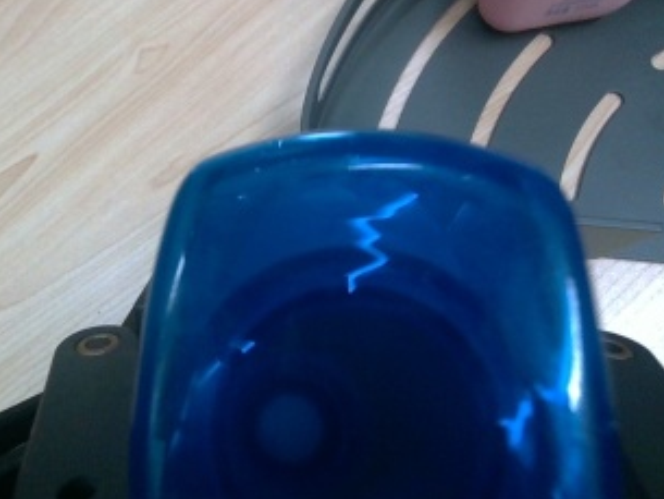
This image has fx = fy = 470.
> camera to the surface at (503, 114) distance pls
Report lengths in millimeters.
218
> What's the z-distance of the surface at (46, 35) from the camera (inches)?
9.1
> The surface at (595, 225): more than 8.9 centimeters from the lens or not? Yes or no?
Yes
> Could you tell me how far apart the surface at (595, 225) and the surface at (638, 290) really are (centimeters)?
5.4
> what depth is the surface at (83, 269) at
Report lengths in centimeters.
20.1
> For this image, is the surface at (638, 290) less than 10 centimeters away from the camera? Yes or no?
No
